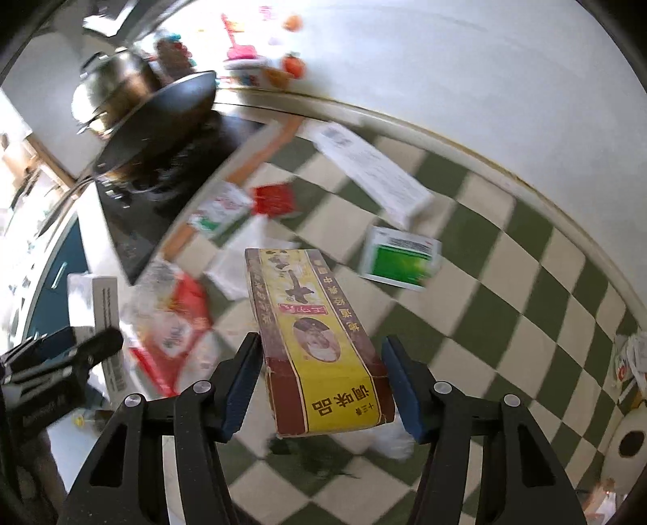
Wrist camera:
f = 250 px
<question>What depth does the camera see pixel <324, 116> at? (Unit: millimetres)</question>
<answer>370 millimetres.</answer>
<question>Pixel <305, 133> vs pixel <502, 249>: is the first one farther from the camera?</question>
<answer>Yes.</answer>
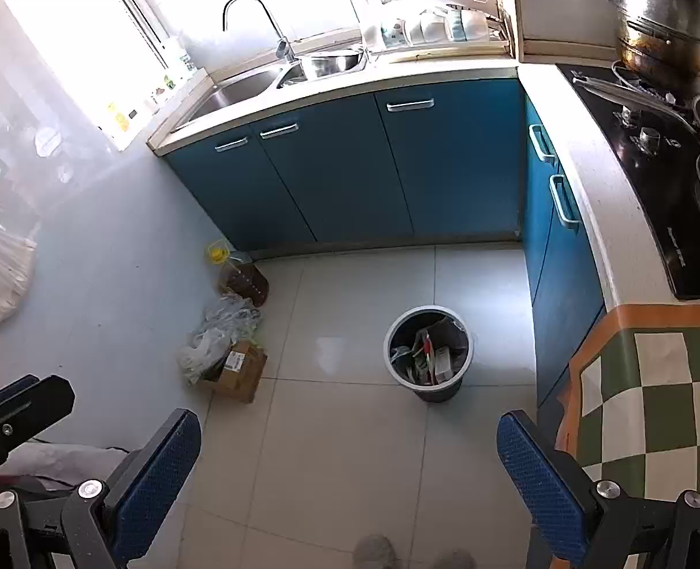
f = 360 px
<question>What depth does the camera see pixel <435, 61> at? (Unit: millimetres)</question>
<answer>816 millimetres.</answer>
